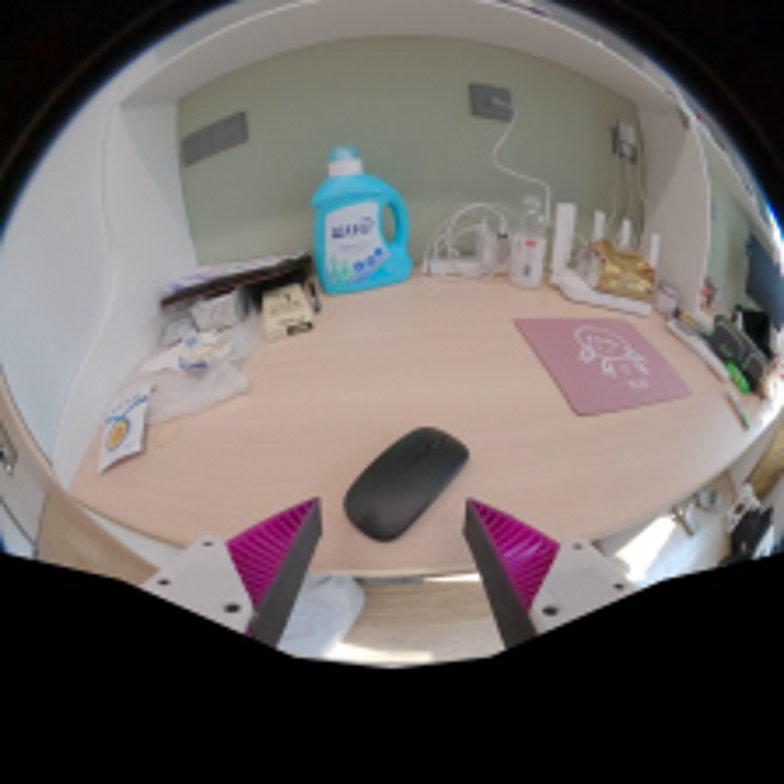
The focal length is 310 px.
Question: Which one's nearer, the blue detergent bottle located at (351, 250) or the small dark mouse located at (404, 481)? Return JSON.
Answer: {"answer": "small dark mouse"}

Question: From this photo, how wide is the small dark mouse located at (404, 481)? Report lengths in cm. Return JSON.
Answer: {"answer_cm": 5.3}

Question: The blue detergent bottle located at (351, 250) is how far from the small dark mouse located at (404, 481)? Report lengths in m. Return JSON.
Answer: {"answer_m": 0.419}

